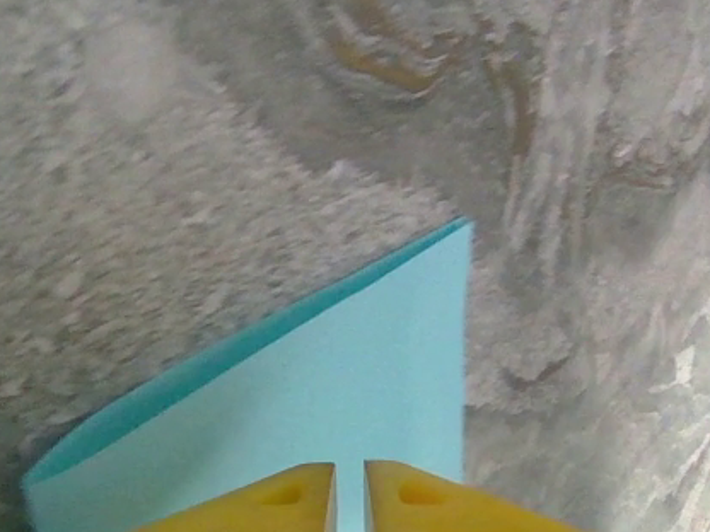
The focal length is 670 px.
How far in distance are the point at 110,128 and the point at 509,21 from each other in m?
0.091

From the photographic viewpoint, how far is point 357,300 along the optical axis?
0.123 m

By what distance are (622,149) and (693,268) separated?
0.116m

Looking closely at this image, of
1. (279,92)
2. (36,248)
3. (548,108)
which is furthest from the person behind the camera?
(548,108)

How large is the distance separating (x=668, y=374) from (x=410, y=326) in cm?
21.0

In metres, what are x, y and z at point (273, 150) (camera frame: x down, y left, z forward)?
(-0.017, 0.012, 0.100)

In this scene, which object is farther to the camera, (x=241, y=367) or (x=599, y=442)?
(x=599, y=442)

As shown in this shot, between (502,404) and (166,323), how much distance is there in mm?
113

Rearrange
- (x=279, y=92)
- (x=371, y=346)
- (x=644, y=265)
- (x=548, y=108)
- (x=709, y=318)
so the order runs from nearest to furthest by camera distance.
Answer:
1. (x=279, y=92)
2. (x=371, y=346)
3. (x=548, y=108)
4. (x=644, y=265)
5. (x=709, y=318)

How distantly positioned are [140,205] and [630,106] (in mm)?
159

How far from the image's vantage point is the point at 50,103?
7.3 cm

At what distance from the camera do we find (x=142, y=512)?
0.322ft

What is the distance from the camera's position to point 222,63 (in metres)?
0.089

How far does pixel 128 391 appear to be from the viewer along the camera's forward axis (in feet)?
0.299

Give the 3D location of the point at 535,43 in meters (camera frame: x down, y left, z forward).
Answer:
(-0.049, -0.040, 0.147)

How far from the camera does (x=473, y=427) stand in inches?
6.73

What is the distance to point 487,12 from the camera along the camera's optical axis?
13.1 centimetres

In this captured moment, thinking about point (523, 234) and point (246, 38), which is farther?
point (523, 234)

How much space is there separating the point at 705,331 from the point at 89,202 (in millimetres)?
327

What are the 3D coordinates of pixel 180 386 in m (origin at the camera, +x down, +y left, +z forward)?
(0.018, 0.026, 0.098)

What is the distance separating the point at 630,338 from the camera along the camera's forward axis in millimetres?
247

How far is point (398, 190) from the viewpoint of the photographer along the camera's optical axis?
0.124 m

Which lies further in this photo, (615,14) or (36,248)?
(615,14)
